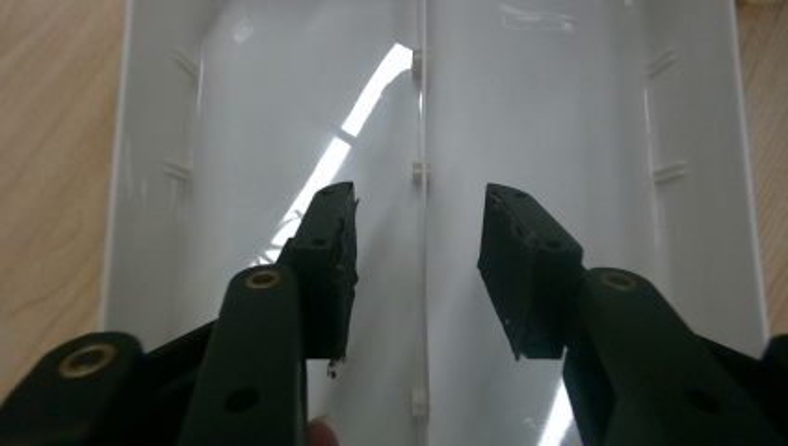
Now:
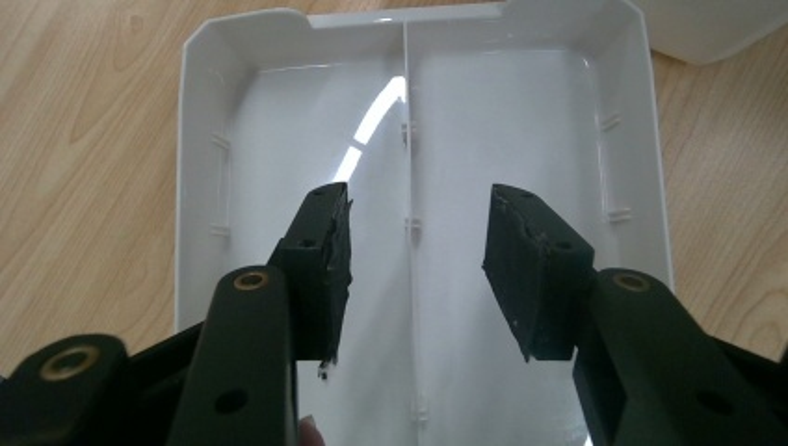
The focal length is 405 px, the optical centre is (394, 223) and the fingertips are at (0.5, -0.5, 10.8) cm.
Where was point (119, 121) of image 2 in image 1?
[57, 36]
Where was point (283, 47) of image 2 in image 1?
out of view
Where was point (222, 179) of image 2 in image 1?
[185, 108]
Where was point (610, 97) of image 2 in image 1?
[661, 34]
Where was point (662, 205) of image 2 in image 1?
[744, 148]
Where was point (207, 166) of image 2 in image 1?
[167, 89]
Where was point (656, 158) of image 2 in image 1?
[735, 94]
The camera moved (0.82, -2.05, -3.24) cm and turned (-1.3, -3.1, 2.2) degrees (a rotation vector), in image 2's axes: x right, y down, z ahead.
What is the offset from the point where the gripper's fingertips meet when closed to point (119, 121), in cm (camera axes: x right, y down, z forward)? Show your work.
Same point in image 1: (57, 36)
Lens distortion: small
Corrected for the turn = (57, 36) rotated by (1.3, 3.1, -2.2) degrees = (83, 45)
Shift in y = 45 − 121 = -76 px
Pixels from centre = 45 − 223 = -178 px
Depth = (focal length × move down − pixels from centre × move ahead) / shift = (405 × (-2.05) − (-178) × (-3.24)) / (-76) = (-830.25 − 576.72) / (-76) = -1406.97 / (-76) = 18.5 cm
Right of the camera = (x − centre x) × depth / focal length = (119 − 394) × 18.5 / 405 = -12.6 cm
Down from the camera = (y − centre y) × depth / focal length = (121 − 223) × 18.5 / 405 = -4.7 cm
Offset = (right, down, depth) − fingertips = (-12.6, -4.7, 18.5) − (0.5, -0.5, 10.8) = (-13.1, -4.2, 7.7) cm
If I closed now, would that point be between the fingertips? no
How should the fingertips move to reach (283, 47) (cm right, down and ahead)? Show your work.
Same point in image 1: out of view, so can't triangulate
Estimated depth ≈ 17.5 cm
Right of the camera = (x − centre x) × depth / focal length = (283 − 394) × 17.5 / 405 = -4.8 cm
Down from the camera = (y − centre y) × depth / focal length = (47 − 223) × 17.5 / 405 = -7.6 cm
Offset = (right, down, depth) − fingertips = (-4.8, -7.6, 17.5) − (0.5, -0.5, 10.8) = (-5.3, -7.1, 6.7) cm
If I closed now, would that point be between the fingertips? no
